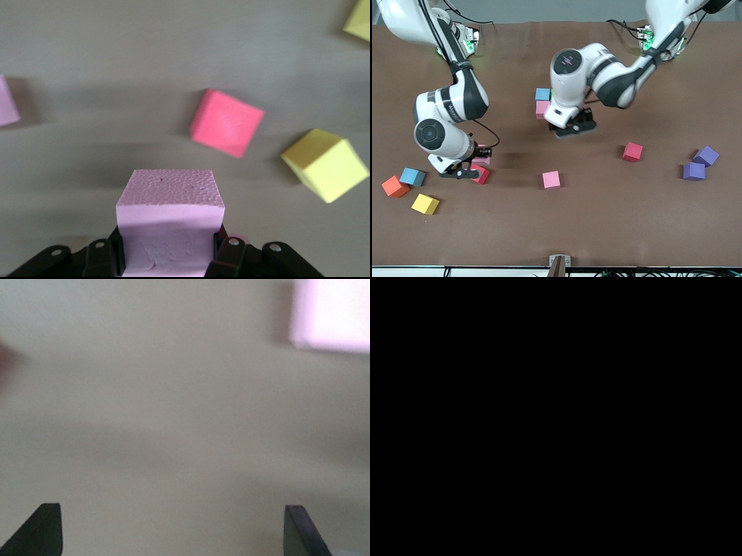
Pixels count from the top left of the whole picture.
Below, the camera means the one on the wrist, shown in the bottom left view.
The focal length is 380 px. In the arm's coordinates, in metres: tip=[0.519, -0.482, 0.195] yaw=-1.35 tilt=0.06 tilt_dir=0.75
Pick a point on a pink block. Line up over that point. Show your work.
Pink block: pixel (343, 307)
Where the gripper would land: (192, 440)
Offset right in the picture ≈ 0.122 m
Offset up in the picture ≈ 0.115 m
Picture right, in the arm's axes = (cos(yaw), sin(yaw)) = (cos(-1.35), sin(-1.35)) = (0.219, -0.976)
Picture up, in the arm's axes = (-sin(yaw), cos(yaw)) = (0.976, 0.219)
Move = offset right × picture right + offset up × picture up = 0.122 × (0.219, -0.976) + 0.115 × (0.976, 0.219) = (0.139, -0.094) m
New position = tip + move = (0.519, -0.482) + (0.139, -0.094) = (0.658, -0.576) m
Length of the move = √(0.139² + (-0.094)²) = 0.168 m
Lined up already (within 0.02 m)? 0.168 ≥ 0.02, so no
